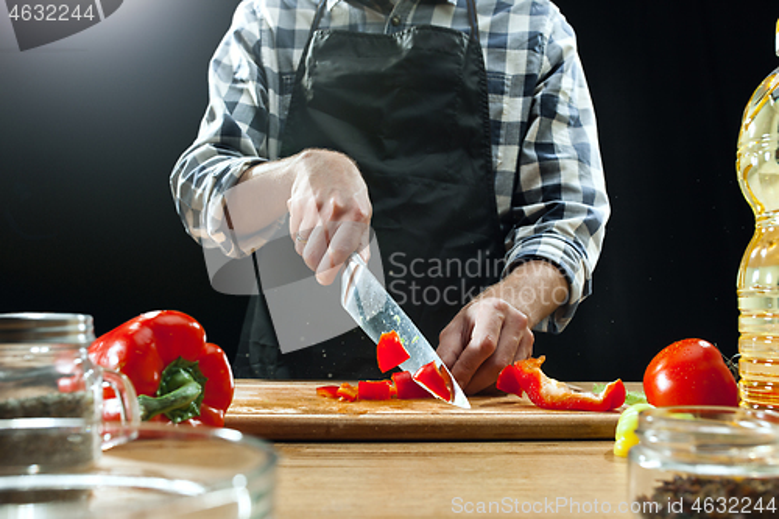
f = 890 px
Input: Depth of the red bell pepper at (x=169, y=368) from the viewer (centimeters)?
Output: ~73.1 cm
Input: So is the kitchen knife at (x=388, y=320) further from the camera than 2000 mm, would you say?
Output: nope
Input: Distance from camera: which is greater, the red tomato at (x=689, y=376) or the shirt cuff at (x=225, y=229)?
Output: the shirt cuff
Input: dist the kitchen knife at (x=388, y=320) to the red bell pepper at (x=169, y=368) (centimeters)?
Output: ~26.8 cm
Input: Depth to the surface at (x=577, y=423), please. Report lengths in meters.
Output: ~0.751 m
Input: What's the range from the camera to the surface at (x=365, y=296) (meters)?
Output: ~0.931 m
